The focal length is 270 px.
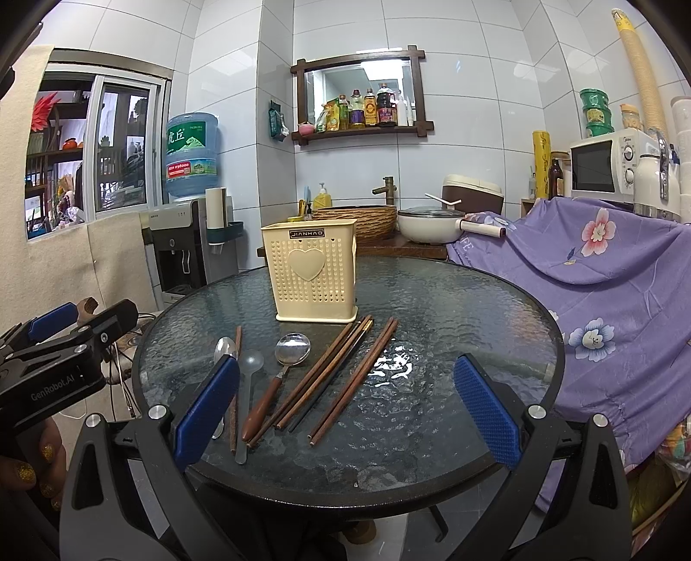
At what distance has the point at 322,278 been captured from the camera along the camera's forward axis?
0.399 m

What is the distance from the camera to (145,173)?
959 millimetres

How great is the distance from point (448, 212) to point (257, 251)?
81.9cm

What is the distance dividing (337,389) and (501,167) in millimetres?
1421

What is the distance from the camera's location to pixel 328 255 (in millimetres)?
384

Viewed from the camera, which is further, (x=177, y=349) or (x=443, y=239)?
(x=443, y=239)

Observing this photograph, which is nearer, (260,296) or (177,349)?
(177,349)

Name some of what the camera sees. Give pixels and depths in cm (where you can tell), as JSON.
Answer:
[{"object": "glass table", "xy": [454, 302]}, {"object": "wooden-handled spoon", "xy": [277, 375], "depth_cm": 28.2}, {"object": "cream holder", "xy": [313, 276], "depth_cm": 39.9}]

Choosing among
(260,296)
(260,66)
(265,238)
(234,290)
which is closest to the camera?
(265,238)

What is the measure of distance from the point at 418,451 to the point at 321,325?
0.265m

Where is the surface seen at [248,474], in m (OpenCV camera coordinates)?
(-0.077, 0.156, 0.158)

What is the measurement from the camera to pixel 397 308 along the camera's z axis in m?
0.463

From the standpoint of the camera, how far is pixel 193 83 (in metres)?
1.010

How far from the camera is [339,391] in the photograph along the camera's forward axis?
26.4cm

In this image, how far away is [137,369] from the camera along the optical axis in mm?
275

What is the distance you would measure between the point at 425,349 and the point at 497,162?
130.3 centimetres

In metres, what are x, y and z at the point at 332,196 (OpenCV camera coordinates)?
(-0.074, -0.462, 1.441)

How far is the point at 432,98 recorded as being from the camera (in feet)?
3.738
